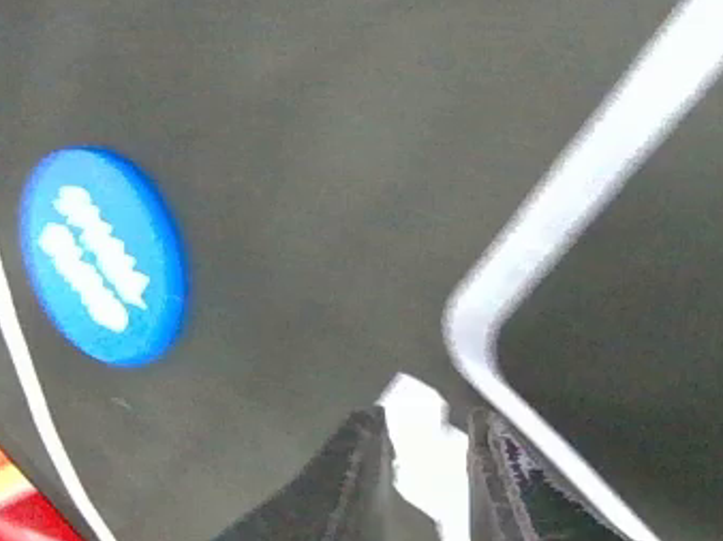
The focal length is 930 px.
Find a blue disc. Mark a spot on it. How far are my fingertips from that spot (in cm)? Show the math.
Where the fingertips would meet: at (420, 480), depth ≈ 14.8 cm
Blue disc: at (97, 229), depth ≈ 19.8 cm
Ahead = object depth - fingertip depth = 19.8 - 14.8 = 5.0 cm
Right of the fingertips ≈ -6.9 cm
Down from the fingertips ≈ -4.5 cm
Straight-line distance = √(ahead² + right² + down²) = √(5.0² + (-6.9)² + (-4.5)²) = 9.6 cm
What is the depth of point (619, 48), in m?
0.13
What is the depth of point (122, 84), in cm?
18.7
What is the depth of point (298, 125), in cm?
16.6
